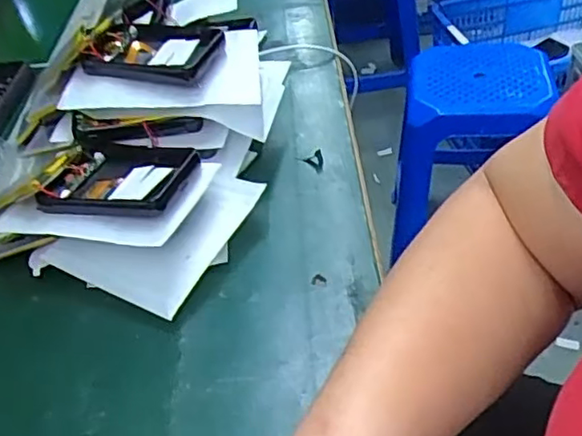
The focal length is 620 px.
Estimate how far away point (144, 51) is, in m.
0.514
